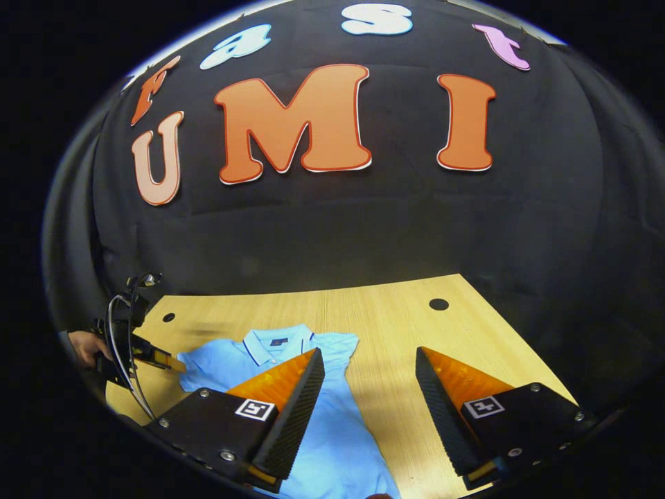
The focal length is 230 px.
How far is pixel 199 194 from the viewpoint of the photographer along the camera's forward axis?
1.610 feet

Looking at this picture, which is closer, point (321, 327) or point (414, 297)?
point (321, 327)

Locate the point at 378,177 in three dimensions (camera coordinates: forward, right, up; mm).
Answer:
(462, 98, 183)

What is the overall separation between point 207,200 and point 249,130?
224 millimetres

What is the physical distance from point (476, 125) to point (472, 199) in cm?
22.2

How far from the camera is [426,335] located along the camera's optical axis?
1.326 ft

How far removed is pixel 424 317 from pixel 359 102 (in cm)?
56.1

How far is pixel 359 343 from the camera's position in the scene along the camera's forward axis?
0.417m

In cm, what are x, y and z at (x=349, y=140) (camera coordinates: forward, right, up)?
(42.0, 2.8, 26.2)

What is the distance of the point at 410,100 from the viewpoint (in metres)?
0.362

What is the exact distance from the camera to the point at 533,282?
1.549 feet

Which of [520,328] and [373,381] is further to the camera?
[520,328]

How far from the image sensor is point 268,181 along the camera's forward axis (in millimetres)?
474

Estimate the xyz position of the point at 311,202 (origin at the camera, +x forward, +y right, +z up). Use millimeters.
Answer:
(500, -50, 123)

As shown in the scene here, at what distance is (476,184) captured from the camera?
1.479 feet

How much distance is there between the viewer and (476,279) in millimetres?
601

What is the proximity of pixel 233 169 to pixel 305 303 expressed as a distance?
42.5cm

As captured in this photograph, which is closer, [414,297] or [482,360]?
[482,360]

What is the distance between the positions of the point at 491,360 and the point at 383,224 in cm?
42.2

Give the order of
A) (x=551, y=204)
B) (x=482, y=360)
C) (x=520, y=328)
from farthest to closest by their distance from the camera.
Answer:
(x=520, y=328) → (x=551, y=204) → (x=482, y=360)

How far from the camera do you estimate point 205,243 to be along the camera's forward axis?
56.6cm

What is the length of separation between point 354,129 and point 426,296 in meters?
0.493

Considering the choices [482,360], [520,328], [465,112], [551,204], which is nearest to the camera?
[482,360]
